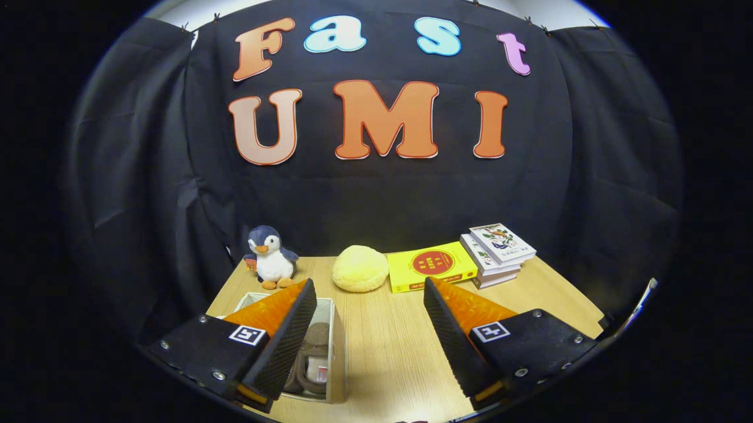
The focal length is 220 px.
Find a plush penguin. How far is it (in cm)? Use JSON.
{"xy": [274, 258], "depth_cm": 58.1}
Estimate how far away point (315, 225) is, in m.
0.850
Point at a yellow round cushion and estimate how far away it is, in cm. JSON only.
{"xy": [359, 268], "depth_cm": 56.4}
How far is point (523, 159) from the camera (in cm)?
78.2
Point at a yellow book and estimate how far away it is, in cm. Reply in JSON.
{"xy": [441, 262], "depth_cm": 63.3}
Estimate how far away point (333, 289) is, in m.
0.601
